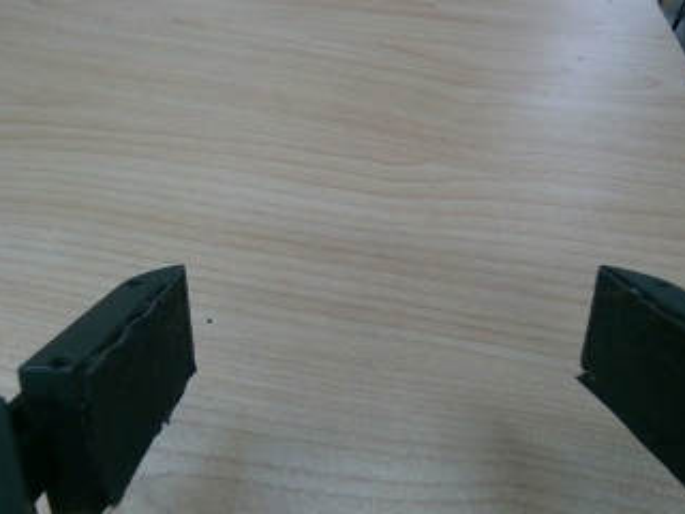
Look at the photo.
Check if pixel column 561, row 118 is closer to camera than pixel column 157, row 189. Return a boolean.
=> false
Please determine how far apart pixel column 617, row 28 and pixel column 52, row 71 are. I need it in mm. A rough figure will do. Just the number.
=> 304
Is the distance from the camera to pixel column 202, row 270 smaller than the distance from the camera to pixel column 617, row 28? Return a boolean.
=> true
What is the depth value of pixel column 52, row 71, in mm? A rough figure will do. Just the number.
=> 222
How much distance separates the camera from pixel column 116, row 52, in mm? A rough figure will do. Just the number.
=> 235
